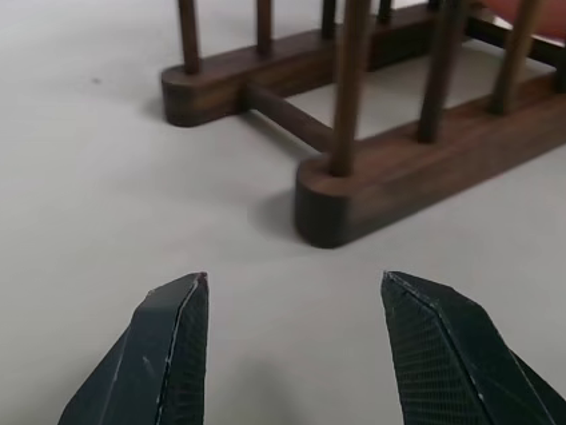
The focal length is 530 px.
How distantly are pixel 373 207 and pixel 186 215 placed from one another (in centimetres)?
6.5

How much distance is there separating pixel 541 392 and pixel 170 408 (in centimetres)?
4.8

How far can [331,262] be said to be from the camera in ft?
0.56

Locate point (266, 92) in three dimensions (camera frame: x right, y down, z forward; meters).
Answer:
(-0.007, -0.050, 0.225)

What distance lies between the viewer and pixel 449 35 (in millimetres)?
165

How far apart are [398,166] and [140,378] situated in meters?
0.13

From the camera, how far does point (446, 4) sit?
16.2 centimetres

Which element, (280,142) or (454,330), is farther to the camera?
(280,142)

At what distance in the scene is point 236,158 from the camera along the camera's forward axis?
0.22 metres

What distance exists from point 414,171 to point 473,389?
0.12m

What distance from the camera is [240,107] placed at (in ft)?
0.78

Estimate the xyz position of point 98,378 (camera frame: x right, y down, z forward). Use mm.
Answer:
(-25, 22, 67)

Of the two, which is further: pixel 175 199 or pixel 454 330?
pixel 175 199

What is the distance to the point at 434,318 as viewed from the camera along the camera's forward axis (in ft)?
0.26

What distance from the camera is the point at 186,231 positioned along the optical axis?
7.03 inches

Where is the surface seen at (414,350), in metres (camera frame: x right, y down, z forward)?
(0.022, 0.023, 0.089)

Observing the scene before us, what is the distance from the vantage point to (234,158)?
0.722 ft

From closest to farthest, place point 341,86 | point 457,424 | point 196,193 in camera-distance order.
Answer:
1. point 457,424
2. point 341,86
3. point 196,193

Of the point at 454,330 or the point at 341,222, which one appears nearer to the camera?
the point at 454,330

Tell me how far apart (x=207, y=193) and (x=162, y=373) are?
0.14 metres

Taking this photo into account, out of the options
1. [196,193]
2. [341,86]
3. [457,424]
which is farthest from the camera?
[196,193]

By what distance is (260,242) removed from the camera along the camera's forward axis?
0.18m
